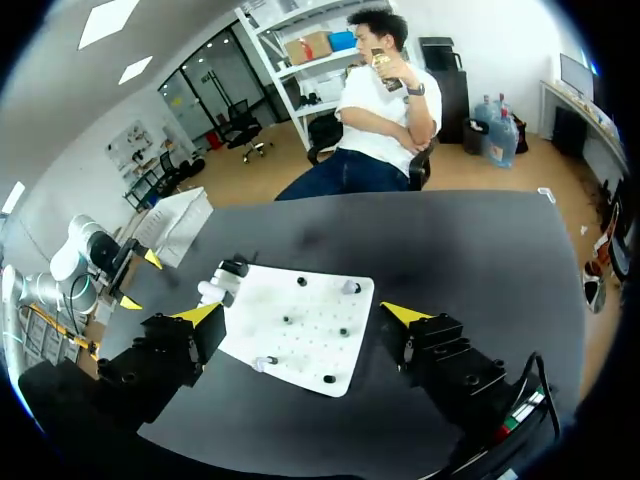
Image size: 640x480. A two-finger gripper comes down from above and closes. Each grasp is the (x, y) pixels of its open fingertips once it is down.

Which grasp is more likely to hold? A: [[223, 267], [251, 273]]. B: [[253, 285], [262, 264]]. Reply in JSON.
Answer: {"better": "A", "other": "misses"}

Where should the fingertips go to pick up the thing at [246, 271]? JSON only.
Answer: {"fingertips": [[231, 279], [241, 260]]}

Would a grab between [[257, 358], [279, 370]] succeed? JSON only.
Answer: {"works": true}

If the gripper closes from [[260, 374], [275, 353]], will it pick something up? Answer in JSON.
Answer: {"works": true}

